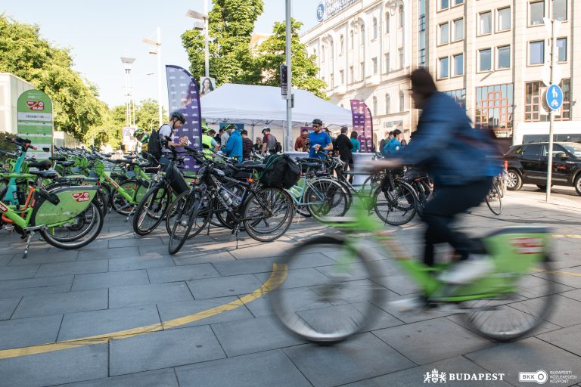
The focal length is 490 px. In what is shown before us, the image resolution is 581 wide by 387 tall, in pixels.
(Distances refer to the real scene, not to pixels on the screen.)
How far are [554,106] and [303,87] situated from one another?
25607 mm

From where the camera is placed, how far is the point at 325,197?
26.5 ft

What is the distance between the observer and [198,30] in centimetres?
3762

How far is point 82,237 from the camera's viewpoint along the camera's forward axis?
659cm

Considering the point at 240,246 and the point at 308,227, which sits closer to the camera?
the point at 240,246

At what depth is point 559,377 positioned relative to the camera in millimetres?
2877

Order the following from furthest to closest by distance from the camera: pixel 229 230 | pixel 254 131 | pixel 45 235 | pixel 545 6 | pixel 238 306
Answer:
pixel 545 6
pixel 254 131
pixel 229 230
pixel 45 235
pixel 238 306

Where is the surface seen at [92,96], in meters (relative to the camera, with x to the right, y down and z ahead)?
(-15.25, -7.50, 38.09)

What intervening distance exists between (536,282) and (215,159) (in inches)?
244

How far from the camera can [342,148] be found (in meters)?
13.9

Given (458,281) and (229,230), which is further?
(229,230)

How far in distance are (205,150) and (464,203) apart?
7960mm

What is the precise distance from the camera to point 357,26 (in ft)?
173

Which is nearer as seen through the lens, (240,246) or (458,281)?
(458,281)

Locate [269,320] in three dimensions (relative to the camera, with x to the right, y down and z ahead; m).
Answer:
(-0.16, 0.99, 3.85)

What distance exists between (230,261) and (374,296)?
112 inches

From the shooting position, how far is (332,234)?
333 centimetres

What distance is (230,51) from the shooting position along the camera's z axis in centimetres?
3594

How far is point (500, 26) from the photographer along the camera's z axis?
1452 inches

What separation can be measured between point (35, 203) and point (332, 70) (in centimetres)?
5498

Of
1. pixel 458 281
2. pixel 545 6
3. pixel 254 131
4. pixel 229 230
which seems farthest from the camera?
pixel 545 6

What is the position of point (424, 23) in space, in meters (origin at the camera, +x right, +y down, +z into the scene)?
(11.58, -14.73, 42.84)

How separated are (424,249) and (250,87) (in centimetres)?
1586
